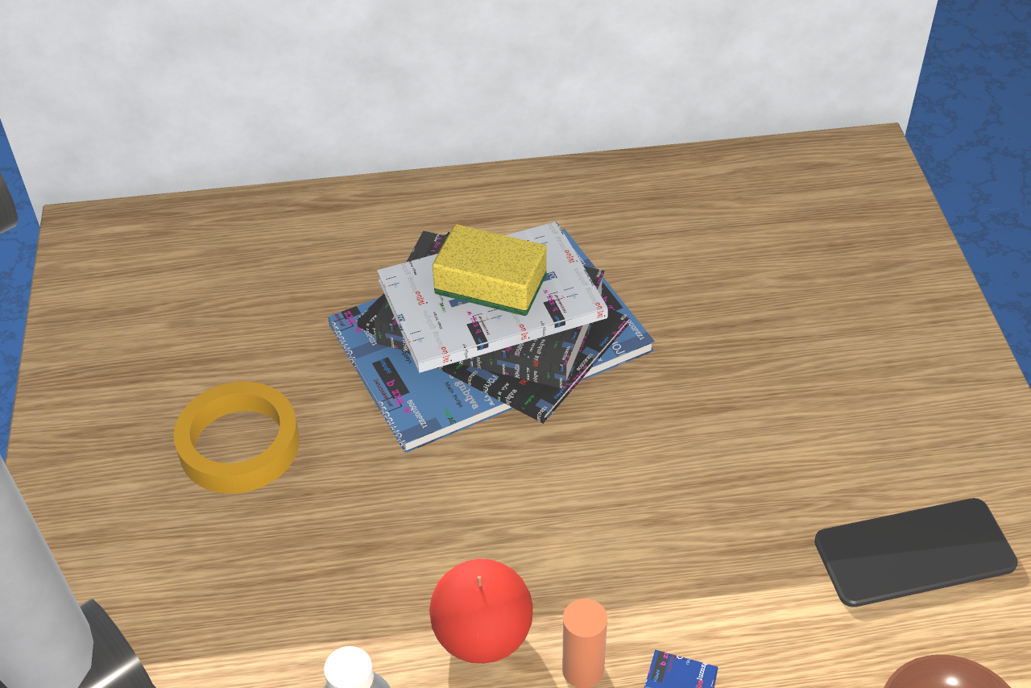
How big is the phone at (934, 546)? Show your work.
Actual size: about 14.8 cm
Edges: (827, 570), (1002, 532)
Size in pixels = sqrt((1002 - 827)^2 + (570 - 532)^2) = 179 px
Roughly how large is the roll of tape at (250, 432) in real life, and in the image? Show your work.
Actual size: about 10.1 cm
Edges: (178, 455), (296, 419)
Size in pixels = sqrt((296 - 178)^2 + (455 - 419)^2) = 123 px
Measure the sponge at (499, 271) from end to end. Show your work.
Actual size: about 9.4 cm
Edges: (437, 256), (542, 282)
Size in pixels = sqrt((542 - 437)^2 + (282 - 256)^2) = 108 px
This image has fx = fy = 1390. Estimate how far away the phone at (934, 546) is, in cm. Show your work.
Depth = focal length * actual size / size in pixels = 1390 * 14.8 / 179 = 114.9 cm
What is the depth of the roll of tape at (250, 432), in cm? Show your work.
Depth = focal length * actual size / size in pixels = 1390 * 10.1 / 123 = 114.1 cm
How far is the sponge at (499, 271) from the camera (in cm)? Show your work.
Depth = focal length * actual size / size in pixels = 1390 * 9.4 / 108 = 121.0 cm
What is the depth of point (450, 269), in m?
1.194
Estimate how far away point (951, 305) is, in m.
1.295
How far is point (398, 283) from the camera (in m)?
1.233
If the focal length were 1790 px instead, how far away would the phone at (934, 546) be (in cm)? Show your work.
Depth = focal length * actual size / size in pixels = 1790 * 14.8 / 179 = 148.0 cm
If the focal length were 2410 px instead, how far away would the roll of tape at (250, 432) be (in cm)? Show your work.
Depth = focal length * actual size / size in pixels = 2410 * 10.1 / 123 = 197.9 cm
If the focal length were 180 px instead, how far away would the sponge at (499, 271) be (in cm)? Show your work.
Depth = focal length * actual size / size in pixels = 180 * 9.4 / 108 = 15.7 cm
